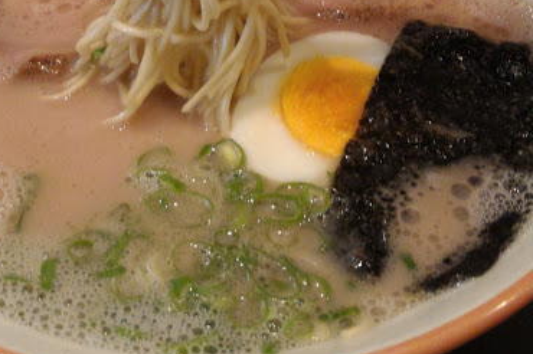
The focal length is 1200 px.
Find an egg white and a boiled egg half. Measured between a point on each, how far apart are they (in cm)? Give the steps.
Egg white: at (271, 125), depth ≈ 36.2 cm
Boiled egg half: at (307, 105), depth ≈ 36.4 cm
Gap in the image plane ≈ 1.3 cm
Depth gap = 36.4 - 36.2 = 0.2 cm
Total distance = √(gap in the image plane² + depth gap²) = √(1.3² + 0.2²) = 1.3 cm
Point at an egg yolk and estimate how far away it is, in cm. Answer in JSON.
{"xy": [326, 101], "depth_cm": 36.6}
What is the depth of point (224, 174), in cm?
35.1
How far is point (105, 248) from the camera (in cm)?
33.2
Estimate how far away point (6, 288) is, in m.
0.320
